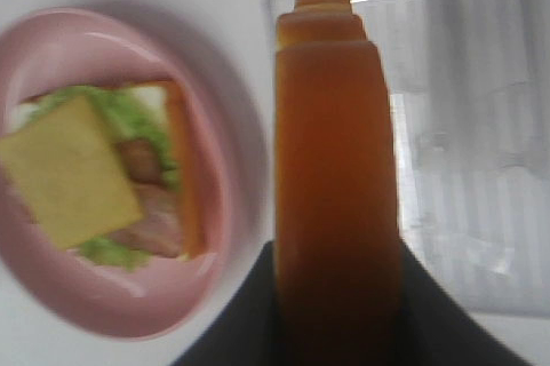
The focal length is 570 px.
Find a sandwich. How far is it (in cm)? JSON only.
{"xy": [100, 165], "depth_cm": 33.9}
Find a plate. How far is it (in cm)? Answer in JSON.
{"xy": [54, 48], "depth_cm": 36.9}
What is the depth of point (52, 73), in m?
0.377
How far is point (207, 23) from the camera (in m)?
0.339
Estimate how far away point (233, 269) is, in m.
0.361
